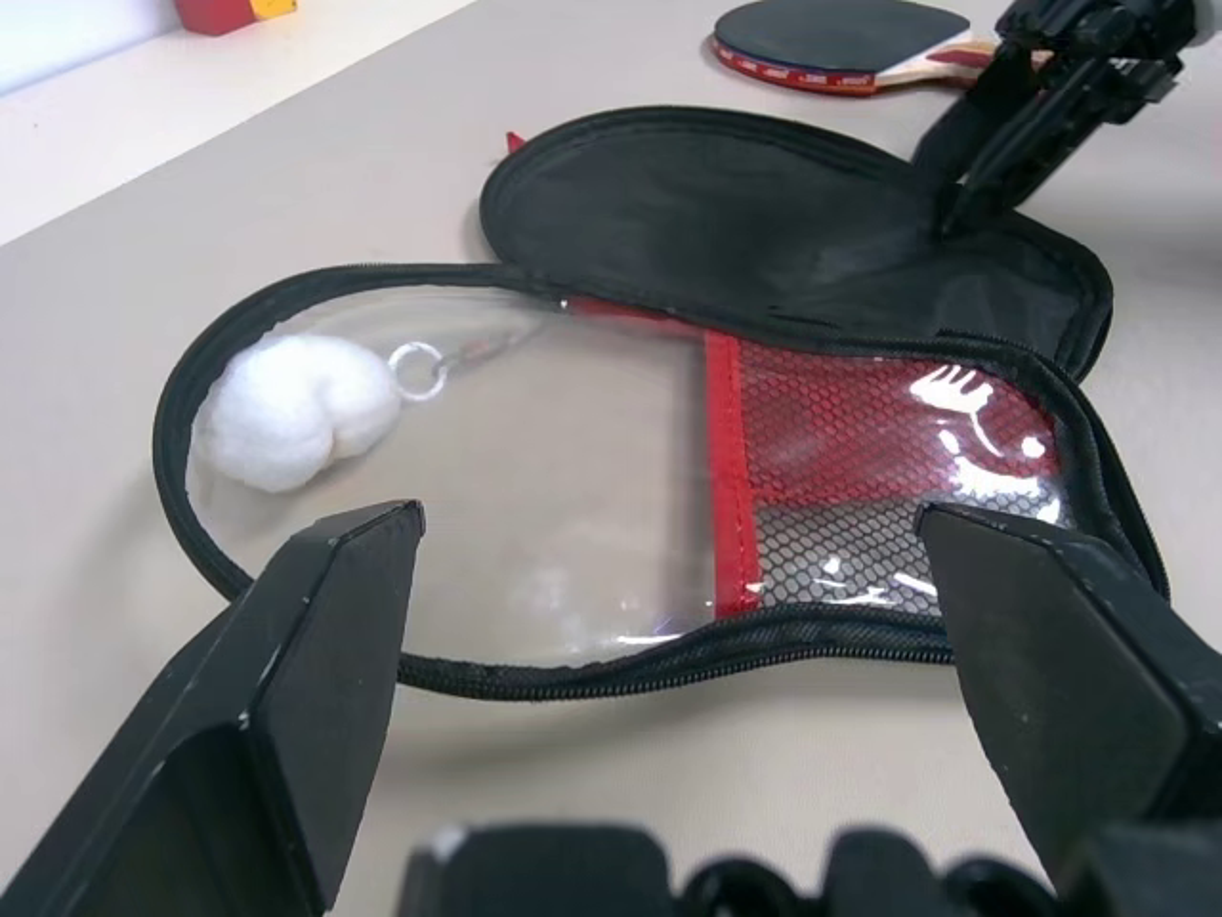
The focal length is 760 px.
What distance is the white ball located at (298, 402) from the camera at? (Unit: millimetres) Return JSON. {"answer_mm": 197}
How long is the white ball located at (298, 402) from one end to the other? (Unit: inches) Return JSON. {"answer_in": 2.1}
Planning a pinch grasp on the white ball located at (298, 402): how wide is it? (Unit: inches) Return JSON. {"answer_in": 1.5}
